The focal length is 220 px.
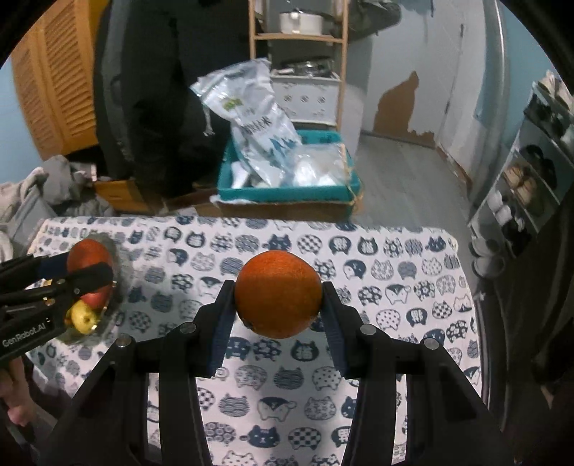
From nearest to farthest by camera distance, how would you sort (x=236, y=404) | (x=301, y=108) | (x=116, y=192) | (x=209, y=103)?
(x=236, y=404)
(x=209, y=103)
(x=301, y=108)
(x=116, y=192)

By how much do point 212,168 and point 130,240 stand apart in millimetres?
393

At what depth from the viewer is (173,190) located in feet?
2.76

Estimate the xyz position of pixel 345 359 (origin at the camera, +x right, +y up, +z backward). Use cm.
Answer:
(2.4, -4.5, -6.6)

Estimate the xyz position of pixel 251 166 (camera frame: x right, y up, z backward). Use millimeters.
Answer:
(-70, 175, -575)

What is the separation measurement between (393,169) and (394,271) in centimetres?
108.2

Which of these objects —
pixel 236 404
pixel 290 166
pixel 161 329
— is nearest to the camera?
pixel 236 404

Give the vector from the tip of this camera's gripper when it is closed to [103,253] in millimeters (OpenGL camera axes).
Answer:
(-138, 19, -6)

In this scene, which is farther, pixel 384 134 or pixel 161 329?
pixel 384 134

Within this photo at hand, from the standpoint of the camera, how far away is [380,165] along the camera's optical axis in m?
1.21

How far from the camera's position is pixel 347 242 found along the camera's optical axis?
0.37 m

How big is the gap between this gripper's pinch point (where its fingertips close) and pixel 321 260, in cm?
24.7

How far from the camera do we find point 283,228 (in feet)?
1.28

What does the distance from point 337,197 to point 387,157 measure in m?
1.02

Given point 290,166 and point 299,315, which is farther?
point 290,166

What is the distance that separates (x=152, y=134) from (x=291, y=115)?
1.450ft

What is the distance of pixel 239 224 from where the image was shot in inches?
15.62

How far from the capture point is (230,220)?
15.87 inches

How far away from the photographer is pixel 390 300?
0.32 metres

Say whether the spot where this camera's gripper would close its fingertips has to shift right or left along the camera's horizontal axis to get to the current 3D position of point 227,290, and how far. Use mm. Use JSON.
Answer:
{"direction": "left", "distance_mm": 27}

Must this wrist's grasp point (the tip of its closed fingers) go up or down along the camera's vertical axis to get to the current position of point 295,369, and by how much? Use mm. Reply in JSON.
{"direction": "down", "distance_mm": 153}

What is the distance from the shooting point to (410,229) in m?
0.38

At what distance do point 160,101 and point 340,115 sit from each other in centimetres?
55.7

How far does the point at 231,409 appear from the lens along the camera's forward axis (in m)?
0.22

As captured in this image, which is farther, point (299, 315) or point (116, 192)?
point (116, 192)

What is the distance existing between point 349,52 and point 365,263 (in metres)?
0.91

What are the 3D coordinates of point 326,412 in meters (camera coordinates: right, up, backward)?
(0.064, -0.236, -0.214)
